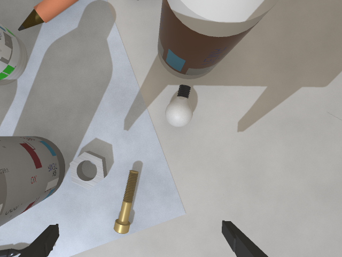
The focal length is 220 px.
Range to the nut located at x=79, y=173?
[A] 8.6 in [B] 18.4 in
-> [A]
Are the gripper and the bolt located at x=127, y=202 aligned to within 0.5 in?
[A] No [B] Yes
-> [A]
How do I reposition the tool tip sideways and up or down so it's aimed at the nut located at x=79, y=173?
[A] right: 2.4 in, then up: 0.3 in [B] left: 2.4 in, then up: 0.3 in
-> [B]
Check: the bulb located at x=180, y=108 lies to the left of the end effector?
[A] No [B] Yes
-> [A]
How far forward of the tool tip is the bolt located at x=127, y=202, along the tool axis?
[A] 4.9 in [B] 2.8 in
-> [B]
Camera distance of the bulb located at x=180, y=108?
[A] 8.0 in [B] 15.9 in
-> [A]
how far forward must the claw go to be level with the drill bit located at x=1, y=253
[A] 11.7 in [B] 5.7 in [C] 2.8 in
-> [C]
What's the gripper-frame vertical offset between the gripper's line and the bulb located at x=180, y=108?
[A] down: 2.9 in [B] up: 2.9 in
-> [B]
